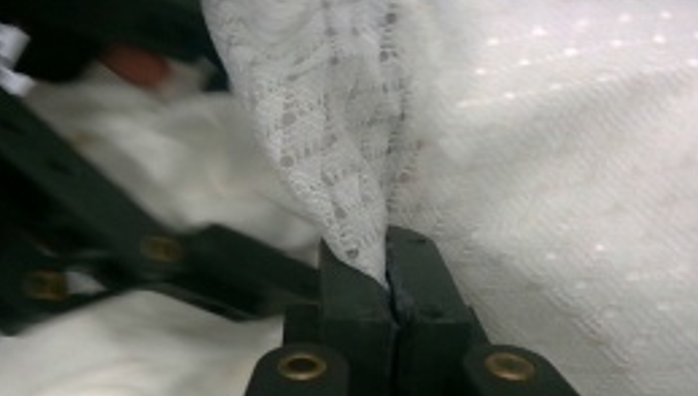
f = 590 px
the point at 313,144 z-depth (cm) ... 10.2
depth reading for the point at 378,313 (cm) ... 8.2
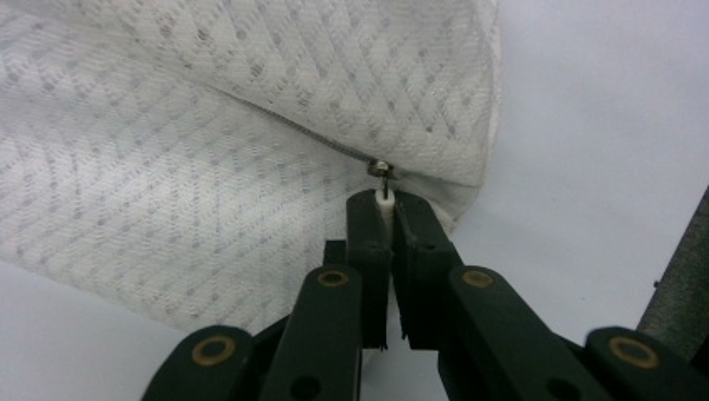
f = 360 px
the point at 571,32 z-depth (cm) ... 12.0
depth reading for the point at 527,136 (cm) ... 12.2
